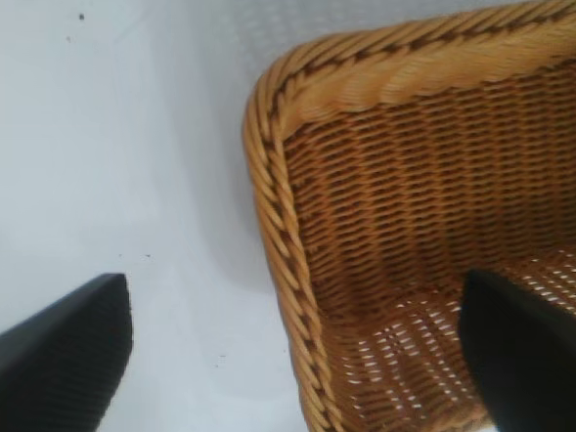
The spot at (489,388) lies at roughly 11.0 cm from the camera.
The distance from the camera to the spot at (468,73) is 27.1 cm.
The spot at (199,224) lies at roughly 28.8 cm from the camera.
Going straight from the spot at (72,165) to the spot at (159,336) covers 10.6 cm.
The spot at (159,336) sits 29.3 cm from the camera.
